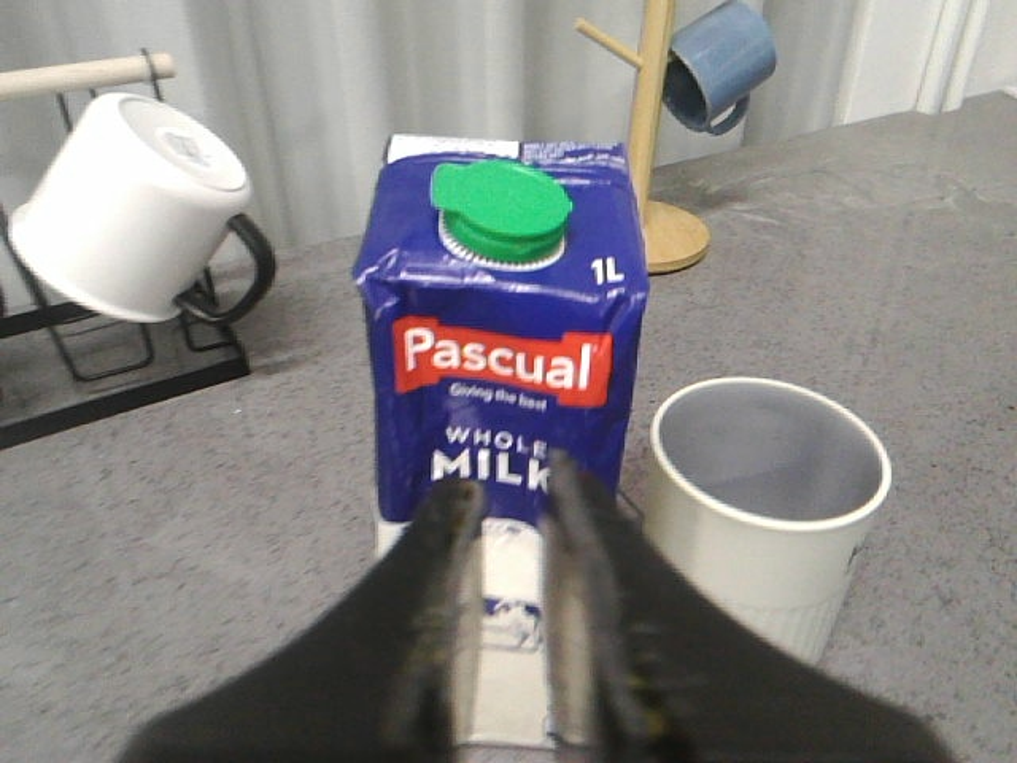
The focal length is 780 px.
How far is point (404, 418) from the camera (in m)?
0.21
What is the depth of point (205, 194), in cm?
38.7
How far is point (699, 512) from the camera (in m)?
0.25
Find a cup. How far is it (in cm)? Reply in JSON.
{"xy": [768, 476], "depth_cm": 31.7}
